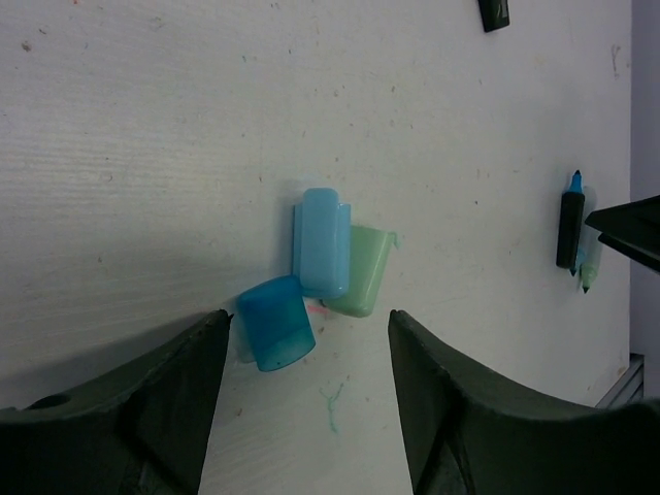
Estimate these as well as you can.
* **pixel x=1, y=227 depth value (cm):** 11
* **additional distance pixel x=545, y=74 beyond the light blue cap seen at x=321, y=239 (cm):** 20
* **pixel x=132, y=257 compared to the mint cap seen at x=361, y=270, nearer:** pixel x=132, y=257
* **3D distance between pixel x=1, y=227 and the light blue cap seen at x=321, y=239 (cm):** 10
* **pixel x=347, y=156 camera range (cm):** 19
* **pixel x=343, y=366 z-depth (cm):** 20
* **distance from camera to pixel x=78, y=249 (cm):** 12
